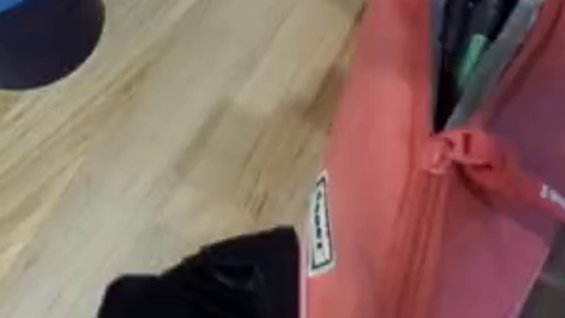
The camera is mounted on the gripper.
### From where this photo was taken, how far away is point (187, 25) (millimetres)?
343 mm or so.

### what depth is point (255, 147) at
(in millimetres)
Close to 314 mm.

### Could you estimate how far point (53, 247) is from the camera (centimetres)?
That's 29.9 cm.

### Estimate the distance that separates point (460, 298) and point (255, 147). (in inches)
About 5.2 in, straight-line.

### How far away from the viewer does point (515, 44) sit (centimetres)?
Approximately 22.7 cm.

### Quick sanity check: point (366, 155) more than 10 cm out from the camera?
yes

